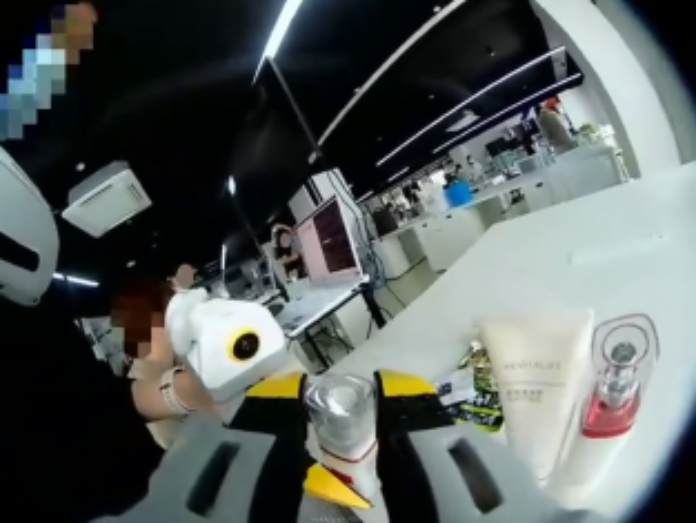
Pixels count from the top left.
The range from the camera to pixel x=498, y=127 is 375 cm.
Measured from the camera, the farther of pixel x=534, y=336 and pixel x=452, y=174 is pixel x=452, y=174.
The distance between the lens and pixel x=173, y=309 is 14 cm.
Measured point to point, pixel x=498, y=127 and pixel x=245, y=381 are 561 cm apart.
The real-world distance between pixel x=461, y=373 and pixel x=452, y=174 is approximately 551 cm.
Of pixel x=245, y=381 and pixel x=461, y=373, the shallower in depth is pixel x=245, y=381.
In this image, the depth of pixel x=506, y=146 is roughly 359 cm.
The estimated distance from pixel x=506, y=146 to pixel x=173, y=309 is 525 cm.
